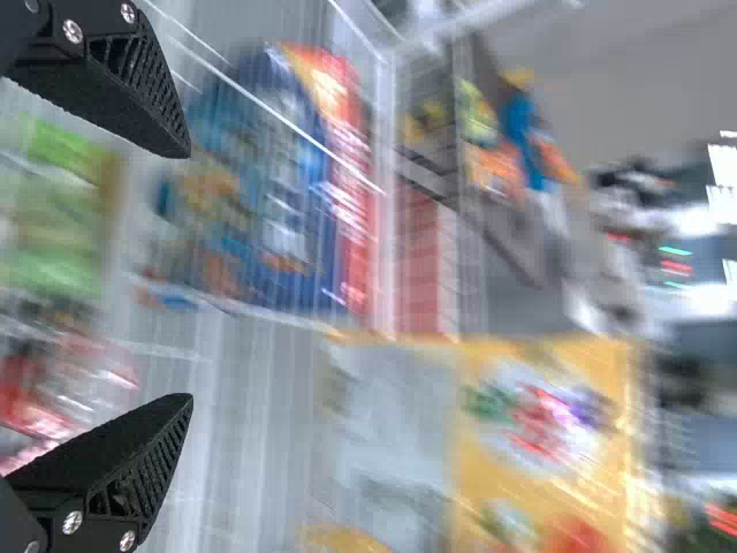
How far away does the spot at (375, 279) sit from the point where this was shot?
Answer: About 45.9 centimeters from the camera.
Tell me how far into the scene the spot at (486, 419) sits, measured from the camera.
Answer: The camera is 29.8 centimeters from the spot at (486, 419).
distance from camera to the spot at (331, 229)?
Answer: Its depth is about 43.9 centimeters.
